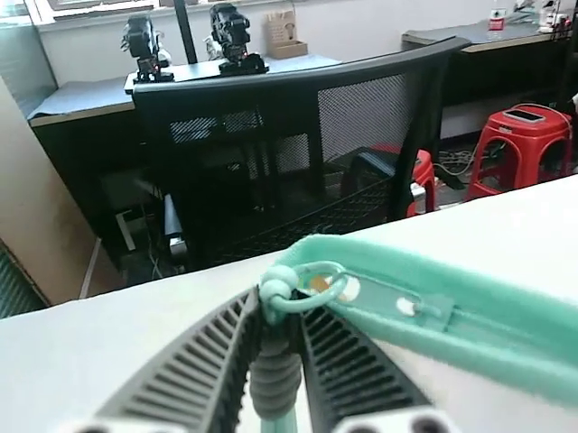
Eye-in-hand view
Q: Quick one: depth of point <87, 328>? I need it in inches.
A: Roughly 16.7 inches from the viewpoint.
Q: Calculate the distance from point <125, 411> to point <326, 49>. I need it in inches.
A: About 90.4 inches.
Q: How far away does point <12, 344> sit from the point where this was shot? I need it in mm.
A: Roughly 427 millimeters.
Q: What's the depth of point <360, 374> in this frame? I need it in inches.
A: It's 3.6 inches away.
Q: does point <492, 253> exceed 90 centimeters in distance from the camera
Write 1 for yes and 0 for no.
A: 0
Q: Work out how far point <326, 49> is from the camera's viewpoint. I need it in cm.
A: Point <326, 49> sits about 215.7 centimeters away.
